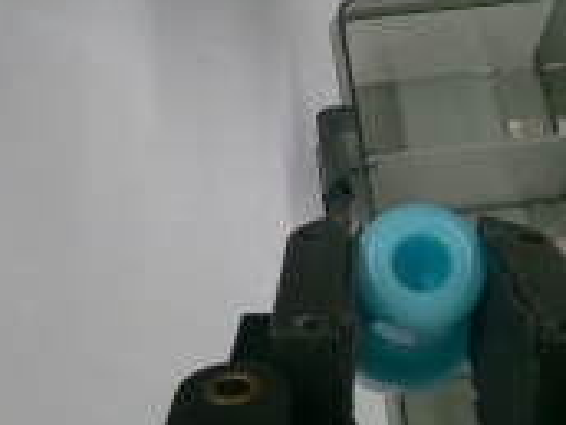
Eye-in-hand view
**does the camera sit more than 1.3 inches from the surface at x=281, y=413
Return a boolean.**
True

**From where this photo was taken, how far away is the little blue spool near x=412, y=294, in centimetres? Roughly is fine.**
About 8 centimetres.

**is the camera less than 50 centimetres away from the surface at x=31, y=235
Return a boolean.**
True

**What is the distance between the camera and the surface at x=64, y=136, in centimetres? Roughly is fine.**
About 24 centimetres.

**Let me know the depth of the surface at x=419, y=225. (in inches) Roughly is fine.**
About 3 inches.

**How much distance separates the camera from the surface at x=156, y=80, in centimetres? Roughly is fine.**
About 24 centimetres.

